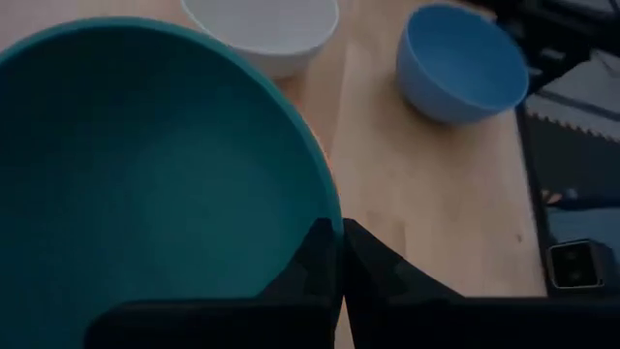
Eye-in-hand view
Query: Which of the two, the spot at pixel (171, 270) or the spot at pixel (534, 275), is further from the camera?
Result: The spot at pixel (534, 275).
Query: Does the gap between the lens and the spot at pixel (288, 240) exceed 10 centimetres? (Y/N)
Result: Y.
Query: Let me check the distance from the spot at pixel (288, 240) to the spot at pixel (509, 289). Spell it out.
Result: Twenty-nine centimetres.
